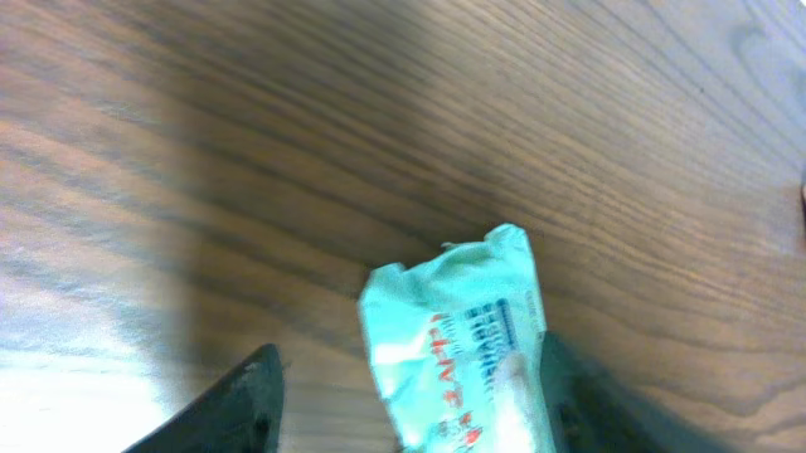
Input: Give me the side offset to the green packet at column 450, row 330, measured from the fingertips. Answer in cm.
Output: 1.6cm to the right.
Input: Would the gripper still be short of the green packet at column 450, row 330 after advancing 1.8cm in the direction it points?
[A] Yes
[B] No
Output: A
